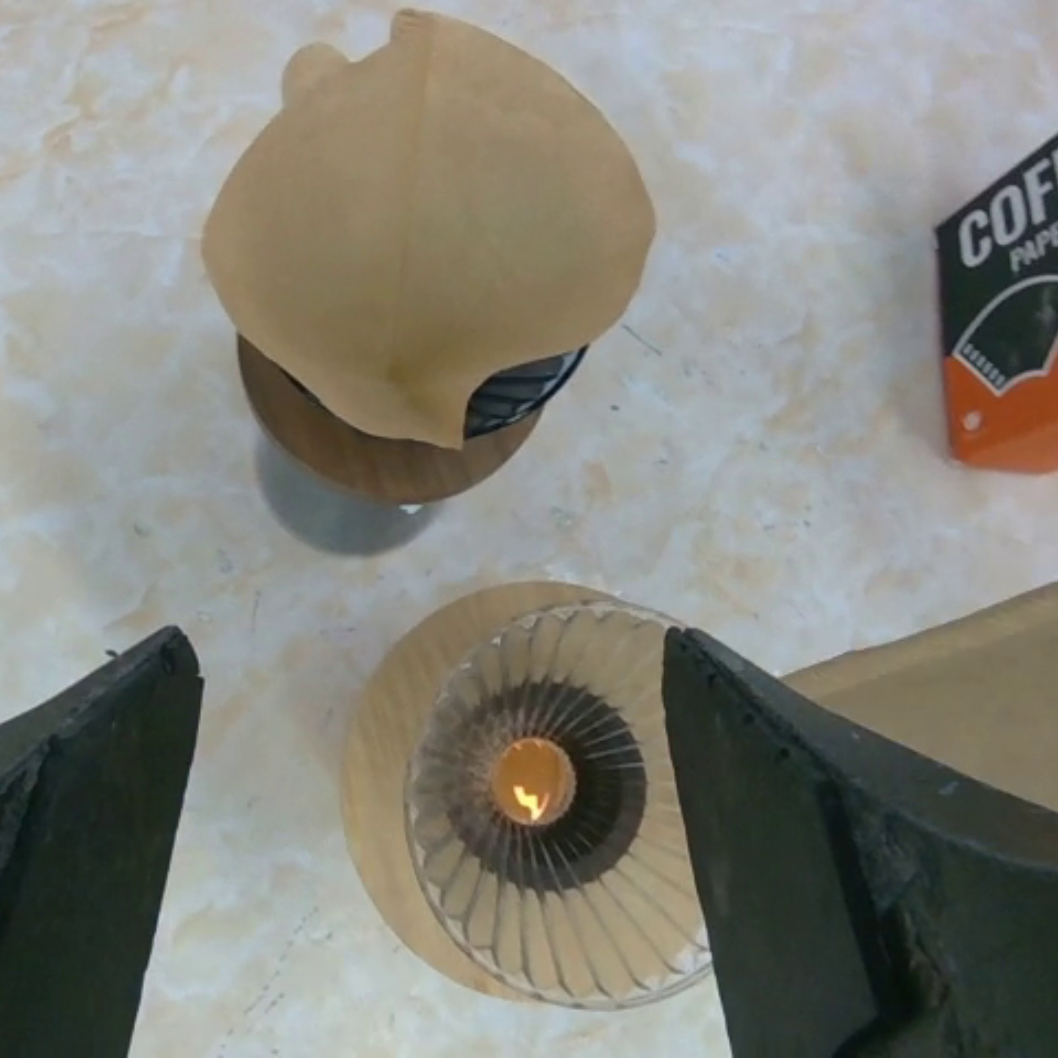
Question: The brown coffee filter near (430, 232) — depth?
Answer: About 27.8 cm

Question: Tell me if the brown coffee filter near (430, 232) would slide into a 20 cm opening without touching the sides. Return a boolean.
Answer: True

